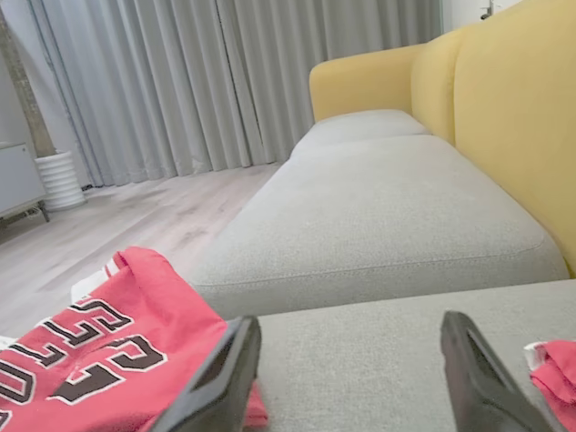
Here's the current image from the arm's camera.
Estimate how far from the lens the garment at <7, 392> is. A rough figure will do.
13 in.
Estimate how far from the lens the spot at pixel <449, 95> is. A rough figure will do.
60 in.
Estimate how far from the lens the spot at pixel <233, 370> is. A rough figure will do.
4 in.
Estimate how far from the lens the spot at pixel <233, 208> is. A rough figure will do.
99 in.
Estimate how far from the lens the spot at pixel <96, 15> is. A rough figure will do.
146 in.
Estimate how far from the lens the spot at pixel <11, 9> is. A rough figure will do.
140 in.
